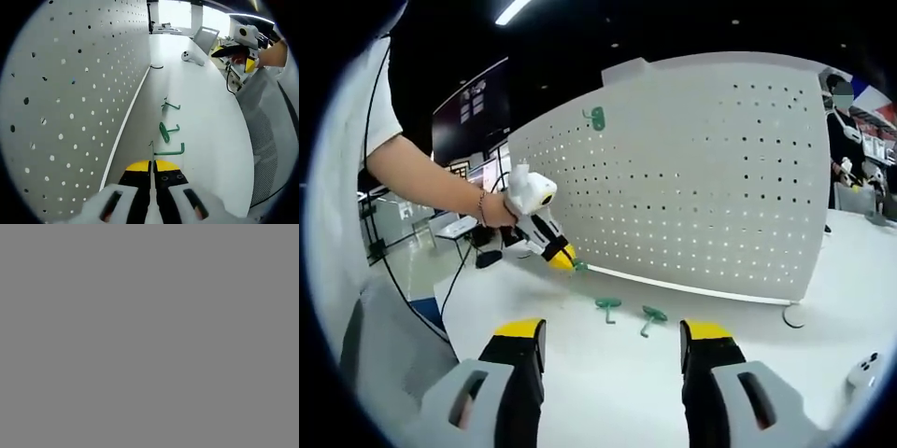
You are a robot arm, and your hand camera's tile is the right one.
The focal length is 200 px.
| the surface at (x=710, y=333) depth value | 7.8 cm |
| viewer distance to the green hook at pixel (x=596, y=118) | 31.2 cm |
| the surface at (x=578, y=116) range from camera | 33.0 cm |
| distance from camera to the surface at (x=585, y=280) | 41.3 cm |
